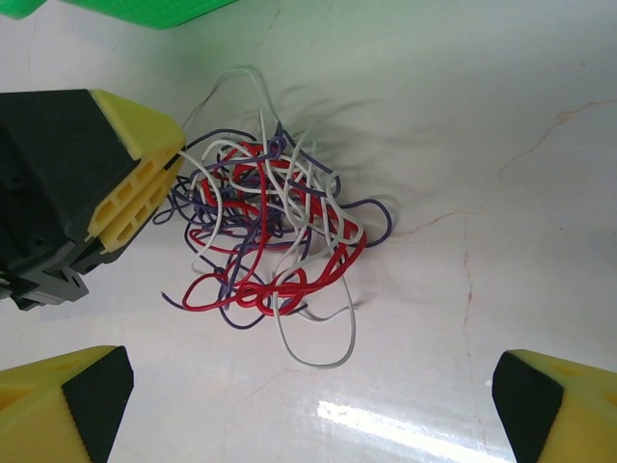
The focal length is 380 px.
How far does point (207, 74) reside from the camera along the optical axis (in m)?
0.25

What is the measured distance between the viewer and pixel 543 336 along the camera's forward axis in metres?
0.14

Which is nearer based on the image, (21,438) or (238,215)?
(21,438)

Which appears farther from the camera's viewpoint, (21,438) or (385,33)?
(385,33)

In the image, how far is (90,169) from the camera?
0.455ft

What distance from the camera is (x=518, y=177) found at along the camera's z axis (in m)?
0.15

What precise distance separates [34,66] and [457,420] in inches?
20.81

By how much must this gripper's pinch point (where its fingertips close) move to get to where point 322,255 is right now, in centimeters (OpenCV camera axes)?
(0.6, -2.2, 8.7)

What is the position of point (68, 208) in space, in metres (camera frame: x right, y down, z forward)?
(-0.084, -0.008, 0.132)

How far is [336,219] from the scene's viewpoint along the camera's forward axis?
180 mm

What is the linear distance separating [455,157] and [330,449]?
0.494 ft

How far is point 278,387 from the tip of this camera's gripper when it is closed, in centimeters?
12.4

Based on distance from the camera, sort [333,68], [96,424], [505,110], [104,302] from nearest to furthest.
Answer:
1. [96,424]
2. [505,110]
3. [333,68]
4. [104,302]

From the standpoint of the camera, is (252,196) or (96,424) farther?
(252,196)

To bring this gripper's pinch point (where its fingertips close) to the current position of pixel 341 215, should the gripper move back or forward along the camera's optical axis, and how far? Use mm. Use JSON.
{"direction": "forward", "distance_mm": 81}

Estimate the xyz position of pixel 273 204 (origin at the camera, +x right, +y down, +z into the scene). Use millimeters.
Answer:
(-17, -13, 192)

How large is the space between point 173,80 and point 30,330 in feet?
1.00

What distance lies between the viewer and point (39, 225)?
0.14m

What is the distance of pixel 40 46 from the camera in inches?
16.32

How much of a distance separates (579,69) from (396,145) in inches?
2.85

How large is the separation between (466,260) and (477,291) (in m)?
0.01

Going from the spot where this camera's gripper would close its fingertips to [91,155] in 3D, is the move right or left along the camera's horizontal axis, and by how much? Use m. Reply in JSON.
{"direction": "left", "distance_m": 0.082}

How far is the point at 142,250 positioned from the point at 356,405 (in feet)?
0.63

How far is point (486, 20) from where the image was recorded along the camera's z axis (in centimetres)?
15.6

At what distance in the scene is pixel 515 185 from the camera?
0.15 metres

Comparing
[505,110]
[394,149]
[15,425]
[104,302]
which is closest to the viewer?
[15,425]

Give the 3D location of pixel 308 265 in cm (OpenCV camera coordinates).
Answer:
(0.1, 1.8, 19.9)
